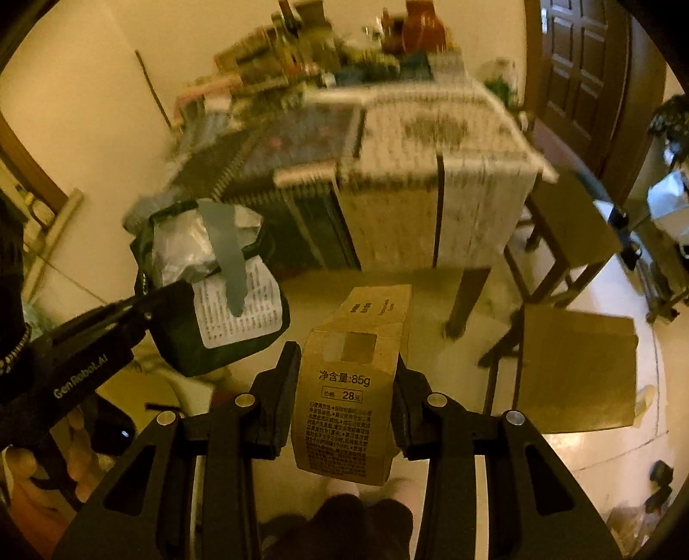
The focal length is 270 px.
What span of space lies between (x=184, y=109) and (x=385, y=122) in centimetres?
56.1

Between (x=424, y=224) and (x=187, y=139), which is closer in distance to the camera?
(x=424, y=224)

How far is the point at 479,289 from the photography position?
0.530 m

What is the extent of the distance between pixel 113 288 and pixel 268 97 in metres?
0.838

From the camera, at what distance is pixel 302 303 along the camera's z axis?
40.00 inches

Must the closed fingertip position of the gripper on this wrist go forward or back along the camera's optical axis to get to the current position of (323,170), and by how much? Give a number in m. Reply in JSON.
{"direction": "forward", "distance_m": 0.181}

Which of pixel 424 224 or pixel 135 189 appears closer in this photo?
pixel 424 224

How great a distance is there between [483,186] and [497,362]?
0.534 m

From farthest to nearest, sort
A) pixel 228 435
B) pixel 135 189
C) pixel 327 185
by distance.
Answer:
1. pixel 135 189
2. pixel 327 185
3. pixel 228 435

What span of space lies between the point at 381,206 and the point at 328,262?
0.550ft

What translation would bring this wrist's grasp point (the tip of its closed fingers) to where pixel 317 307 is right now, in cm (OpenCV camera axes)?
(-7.7, 4.7, 86.4)

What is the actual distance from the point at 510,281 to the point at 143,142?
156.9 cm

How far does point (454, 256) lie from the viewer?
0.401 metres

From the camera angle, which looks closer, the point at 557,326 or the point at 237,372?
the point at 557,326

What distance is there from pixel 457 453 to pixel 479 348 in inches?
34.31

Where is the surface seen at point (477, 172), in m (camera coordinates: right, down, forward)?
(0.161, -0.130, 0.255)

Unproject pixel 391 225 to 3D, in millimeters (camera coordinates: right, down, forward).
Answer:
(77, -85, 362)

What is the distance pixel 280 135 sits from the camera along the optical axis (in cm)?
40.1

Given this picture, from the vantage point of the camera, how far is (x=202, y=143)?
0.508 meters

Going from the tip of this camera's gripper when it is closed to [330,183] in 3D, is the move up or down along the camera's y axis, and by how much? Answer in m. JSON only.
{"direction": "up", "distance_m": 0.162}

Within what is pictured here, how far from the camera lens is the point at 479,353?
77.6cm

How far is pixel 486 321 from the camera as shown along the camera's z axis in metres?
0.819

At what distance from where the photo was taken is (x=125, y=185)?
0.725 meters

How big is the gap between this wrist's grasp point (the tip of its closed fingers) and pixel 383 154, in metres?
0.267

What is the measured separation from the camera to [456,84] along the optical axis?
1.244 ft

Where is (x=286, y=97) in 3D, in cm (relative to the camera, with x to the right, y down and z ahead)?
(-11.5, -42.6, 48.3)

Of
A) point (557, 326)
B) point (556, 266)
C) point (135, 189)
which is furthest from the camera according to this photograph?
point (135, 189)
